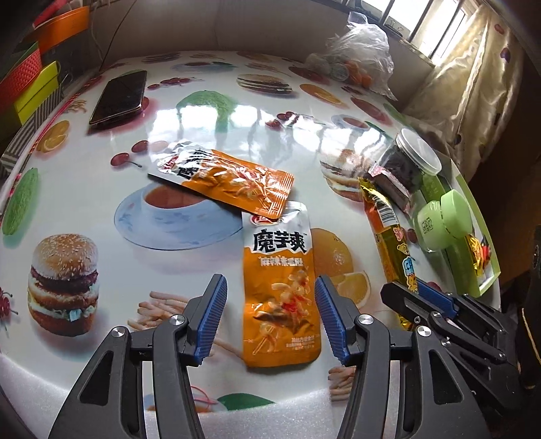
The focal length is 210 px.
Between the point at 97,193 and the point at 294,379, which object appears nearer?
the point at 294,379

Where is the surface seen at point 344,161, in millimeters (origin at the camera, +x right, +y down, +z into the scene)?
(87, -75, 221)

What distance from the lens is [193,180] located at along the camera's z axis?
0.517 feet

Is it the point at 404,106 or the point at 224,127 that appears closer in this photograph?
the point at 224,127

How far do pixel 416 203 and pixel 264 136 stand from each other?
0.661 feet

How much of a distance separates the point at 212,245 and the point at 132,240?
6.1cm

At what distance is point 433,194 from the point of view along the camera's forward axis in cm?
21.9

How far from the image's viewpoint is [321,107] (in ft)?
0.926

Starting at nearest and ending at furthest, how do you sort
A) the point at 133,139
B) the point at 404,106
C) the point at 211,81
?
the point at 133,139, the point at 211,81, the point at 404,106

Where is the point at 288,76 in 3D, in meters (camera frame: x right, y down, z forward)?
(0.039, -0.297, 0.329)

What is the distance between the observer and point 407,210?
19.8cm

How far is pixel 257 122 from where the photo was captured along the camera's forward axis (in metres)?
0.221

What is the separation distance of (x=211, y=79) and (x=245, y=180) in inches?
9.16

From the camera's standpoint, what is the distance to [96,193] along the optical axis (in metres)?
0.135

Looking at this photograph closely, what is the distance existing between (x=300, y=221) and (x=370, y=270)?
0.076 m

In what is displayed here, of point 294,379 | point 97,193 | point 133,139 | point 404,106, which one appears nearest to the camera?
point 294,379

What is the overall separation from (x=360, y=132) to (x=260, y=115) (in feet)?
0.516

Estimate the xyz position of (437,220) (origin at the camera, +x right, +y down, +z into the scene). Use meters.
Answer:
(0.175, -0.007, 0.163)

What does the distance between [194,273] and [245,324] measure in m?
0.047

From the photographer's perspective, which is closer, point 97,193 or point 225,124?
point 97,193

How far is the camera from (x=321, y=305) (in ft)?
0.347

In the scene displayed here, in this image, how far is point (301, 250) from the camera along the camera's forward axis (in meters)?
0.148

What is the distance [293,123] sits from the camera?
237 mm
